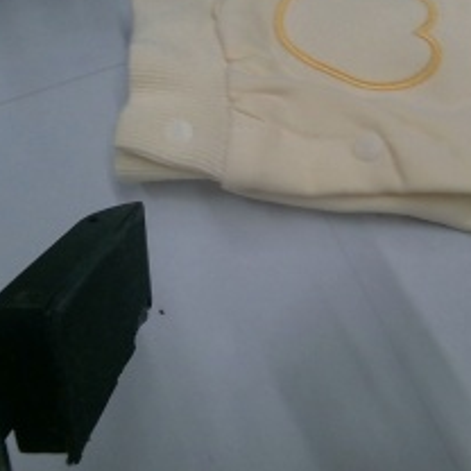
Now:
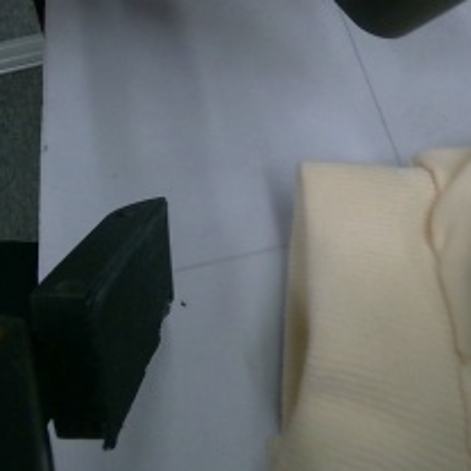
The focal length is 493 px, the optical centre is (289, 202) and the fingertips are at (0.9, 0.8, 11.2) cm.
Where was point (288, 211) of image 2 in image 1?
[130, 35]
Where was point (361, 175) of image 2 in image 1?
out of view
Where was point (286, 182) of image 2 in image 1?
[125, 9]
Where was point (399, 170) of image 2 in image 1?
out of view
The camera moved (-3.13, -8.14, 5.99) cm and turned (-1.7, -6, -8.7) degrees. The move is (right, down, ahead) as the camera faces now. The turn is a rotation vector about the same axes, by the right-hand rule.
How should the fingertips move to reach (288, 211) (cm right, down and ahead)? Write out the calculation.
Match in image 1: (130, 35)
Lens distortion: small
Corrected for the turn = (130, 35) rotated by (1.7, 6, 8.7) degrees = (211, 5)
Disparity in y = 5 − 211 = -206 px
Pixels from centre = 5 − 202 = -197 px
Depth = (focal length × move down − pixels from centre × move ahead) ÷ disparity = (493 × (-8.14) − (-197) × 5.99) ÷ (-206) = (-4013.02 − (-1180.03)) ÷ (-206) = -2832.99 ÷ (-206) = 13.8 cm
Right of the camera = (x − centre x) × depth ÷ focal length = (288 − 289) × 13.8 ÷ 493 = 0.0 cm
Down from the camera = (y − centre y) × depth ÷ focal length = (211 − 202) × 13.8 ÷ 493 = 0.3 cm
From the fingertips = (right, down, depth) − fingertips = (0.0, 0.3, 13.8) − (0.9, 0.8, 11.2) = (-0.9, -0.5, 2.6) cm
Between the fingers? no
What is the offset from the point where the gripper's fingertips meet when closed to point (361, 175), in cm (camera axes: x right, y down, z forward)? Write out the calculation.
Match in image 1: out of view, so can't triangulate
Depth ≈ 12.2 cm
Right of the camera = (x − centre x) × depth ÷ focal length = (361 − 289) × 12.2 ÷ 493 = 1.8 cm
Down from the camera = (y − centre y) × depth ÷ focal length = (175 − 202) × 12.2 ÷ 493 = -0.7 cm
From the fingertips = (right, down, depth) − fingertips = (1.8, -0.7, 12.2) − (0.9, 0.8, 11.2) = (0.9, -1.5, 1.0) cm
Between the fingers? maybe
